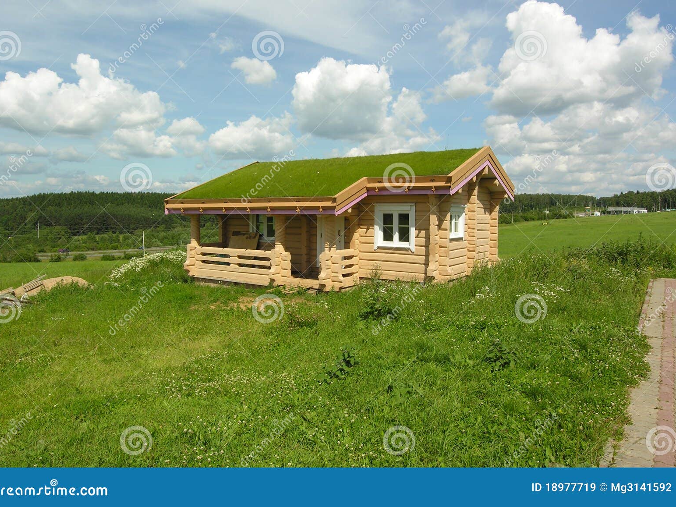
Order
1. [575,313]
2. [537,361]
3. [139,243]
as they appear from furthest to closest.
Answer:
[139,243] → [575,313] → [537,361]

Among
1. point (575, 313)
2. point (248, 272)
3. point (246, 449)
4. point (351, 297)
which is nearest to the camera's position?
point (246, 449)

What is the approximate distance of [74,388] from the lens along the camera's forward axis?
6767mm

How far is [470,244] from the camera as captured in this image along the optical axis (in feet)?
48.1

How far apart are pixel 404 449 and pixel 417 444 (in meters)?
0.16

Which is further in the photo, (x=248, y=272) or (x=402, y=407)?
(x=248, y=272)

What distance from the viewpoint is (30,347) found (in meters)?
9.03

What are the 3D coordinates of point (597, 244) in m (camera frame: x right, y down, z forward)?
(14.28, -0.51, 24.43)

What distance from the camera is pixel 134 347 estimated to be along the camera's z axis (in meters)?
8.90

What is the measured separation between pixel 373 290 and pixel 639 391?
21.6 feet

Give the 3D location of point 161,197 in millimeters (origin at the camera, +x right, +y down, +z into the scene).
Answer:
(-24687, -7829, 61424)

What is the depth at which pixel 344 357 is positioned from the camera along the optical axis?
6876 mm

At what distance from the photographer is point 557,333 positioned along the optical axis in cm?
838

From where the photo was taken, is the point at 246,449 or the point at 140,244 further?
the point at 140,244

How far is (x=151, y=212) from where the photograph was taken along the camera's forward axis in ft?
169

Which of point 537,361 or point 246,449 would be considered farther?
point 537,361

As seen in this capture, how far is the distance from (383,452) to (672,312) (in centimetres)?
1013

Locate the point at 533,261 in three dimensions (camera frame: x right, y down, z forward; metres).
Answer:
(6.62, 0.28, 15.01)

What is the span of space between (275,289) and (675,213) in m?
65.7

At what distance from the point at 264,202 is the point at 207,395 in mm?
8699

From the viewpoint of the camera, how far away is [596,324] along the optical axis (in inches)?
355

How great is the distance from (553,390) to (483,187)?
35.4ft

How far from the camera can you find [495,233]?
54.8ft
